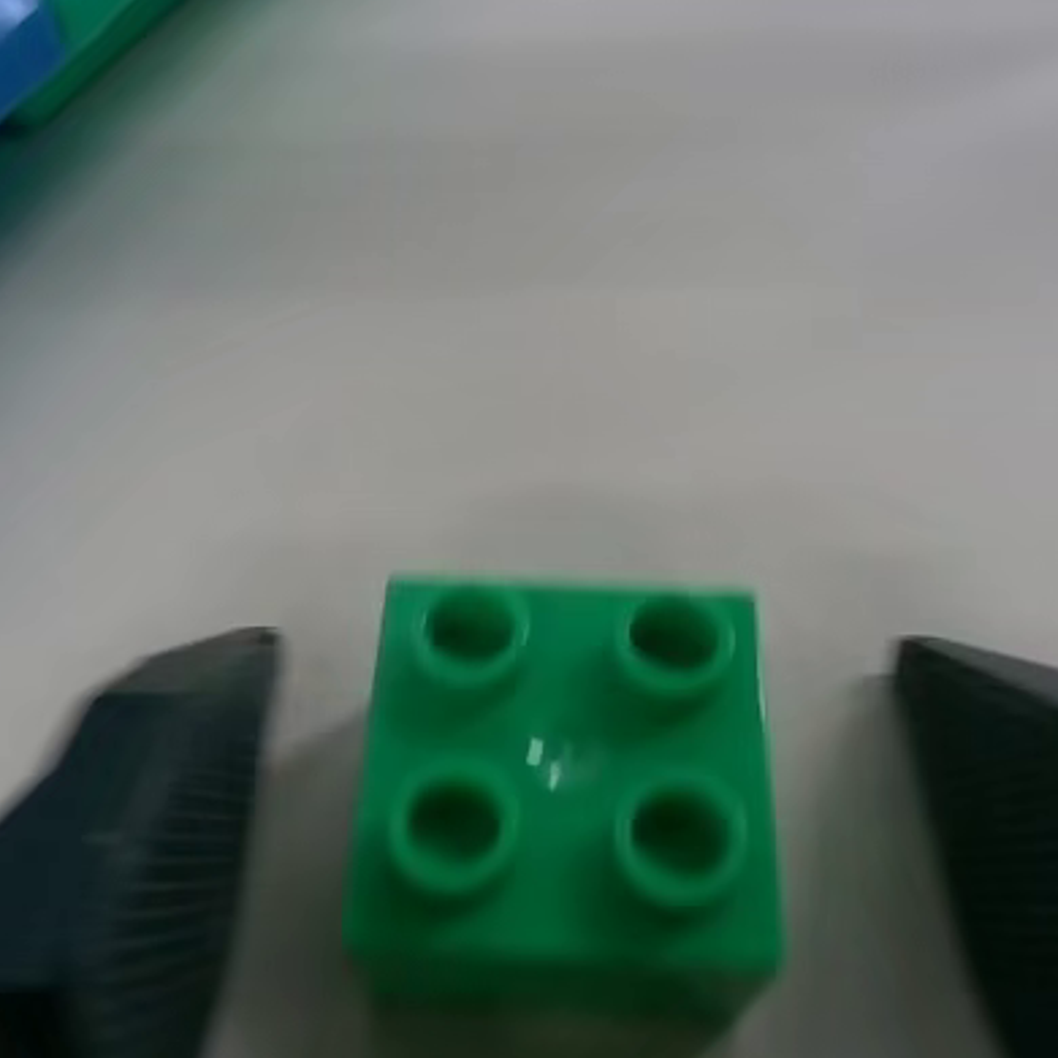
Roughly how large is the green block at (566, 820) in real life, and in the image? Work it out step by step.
True span ~ 3.6 cm
Opposite edges: (559, 1009), (576, 586)
Span in pixels = sqrt((576 - 559)**2 + (1009 - 586)**2) = 423 px
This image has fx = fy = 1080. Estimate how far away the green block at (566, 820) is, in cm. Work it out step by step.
Distance from the camera = focal length * true span / span in pixels = 1080 * 3.6 / 423 = 9.2 cm
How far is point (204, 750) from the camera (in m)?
0.08
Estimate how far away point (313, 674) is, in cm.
11.1
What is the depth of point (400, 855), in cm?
7.9
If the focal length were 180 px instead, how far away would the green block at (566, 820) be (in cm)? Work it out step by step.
Distance from the camera = focal length * true span / span in pixels = 180 * 3.6 / 423 = 1.5 cm
